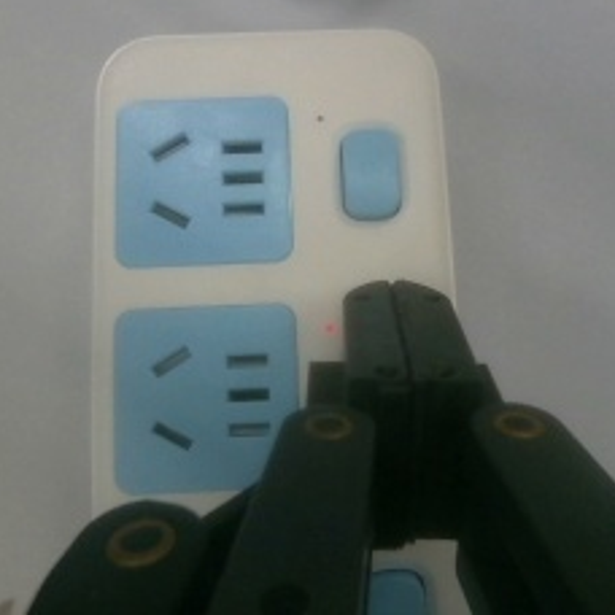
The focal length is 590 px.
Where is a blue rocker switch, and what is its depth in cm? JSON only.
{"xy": [370, 173], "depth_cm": 11.5}
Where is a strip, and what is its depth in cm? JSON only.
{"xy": [273, 68], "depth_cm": 11.9}
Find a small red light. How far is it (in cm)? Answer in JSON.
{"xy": [330, 327], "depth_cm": 11.2}
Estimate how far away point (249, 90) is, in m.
0.12
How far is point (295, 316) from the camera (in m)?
0.11
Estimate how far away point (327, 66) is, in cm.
11.9
